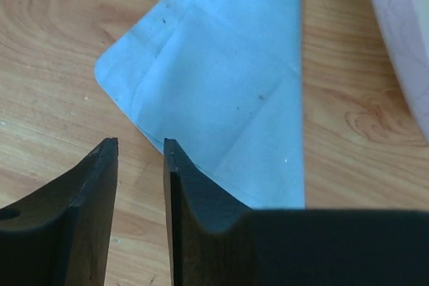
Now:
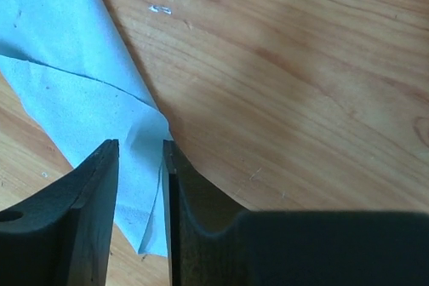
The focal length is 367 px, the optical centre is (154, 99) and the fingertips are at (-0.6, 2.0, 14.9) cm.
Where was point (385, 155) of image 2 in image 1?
[331, 144]
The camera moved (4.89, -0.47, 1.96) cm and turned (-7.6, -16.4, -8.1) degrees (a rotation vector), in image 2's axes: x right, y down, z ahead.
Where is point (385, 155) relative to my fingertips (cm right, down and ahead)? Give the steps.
Match in image 1: (331, 144)
Lens distortion: small
With the camera's turn undone = (331, 144) rotated by (7.6, 16.4, 8.1) degrees = (475, 137)
Disparity in x = 475 - 385 = 90 px
Pixels from centre = 475 - 154 = 321 px
Depth = (focal length * move right - pixels from centre * move ahead) / disparity = (367 * 4.89 - 321 * 1.96) / 90 = (1794.63 - 629.16) / 90 = 1165.47 / 90 = 12.9 cm
Right of the camera = (x - centre x) * depth / focal length = (385 - 154) * 12.9 / 367 = 8.1 cm
Down from the camera = (y - centre y) * depth / focal length = (155 - 99) * 12.9 / 367 = 2.0 cm
From the fingertips = (right, down, depth) - fingertips = (8.1, 2.0, 12.9) - (-0.6, 2.0, 14.9) = (8.7, 0.0, -2.0) cm
Between the fingers? no
